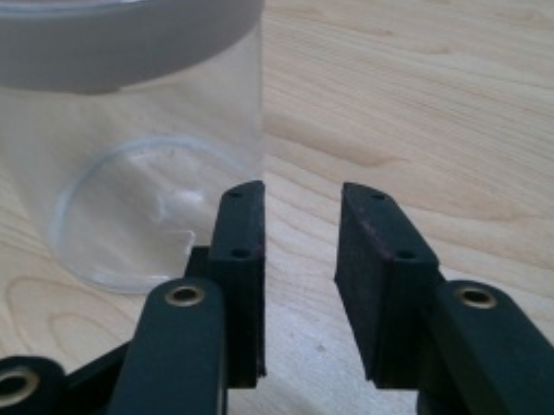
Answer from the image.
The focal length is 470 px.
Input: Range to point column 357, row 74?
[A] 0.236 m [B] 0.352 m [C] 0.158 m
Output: [A]
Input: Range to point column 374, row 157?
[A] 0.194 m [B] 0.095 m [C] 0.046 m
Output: [A]
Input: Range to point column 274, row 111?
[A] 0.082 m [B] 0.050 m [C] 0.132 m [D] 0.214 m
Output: [D]
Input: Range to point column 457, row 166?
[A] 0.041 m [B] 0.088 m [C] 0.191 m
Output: [C]
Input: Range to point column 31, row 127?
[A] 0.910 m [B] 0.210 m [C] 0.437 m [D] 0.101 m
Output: [D]
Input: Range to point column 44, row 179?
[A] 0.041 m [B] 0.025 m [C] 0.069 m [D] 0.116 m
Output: [D]
